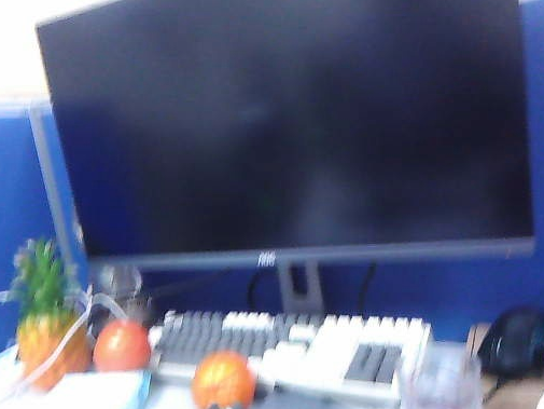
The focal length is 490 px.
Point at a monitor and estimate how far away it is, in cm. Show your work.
Pixel: (286, 117)
Edge pixels: (55, 118), (525, 94)
Apparent span = √((525 - 55)² + (118 - 94)²) = 471 px
Real span ≈ 60.9 cm
Distance from the camera = focal length · real span / apparent span = 490 · 60.9 / 471 = 63.4 cm
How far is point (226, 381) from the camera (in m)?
0.573
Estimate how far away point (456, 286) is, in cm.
67.2
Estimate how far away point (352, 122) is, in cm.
55.1
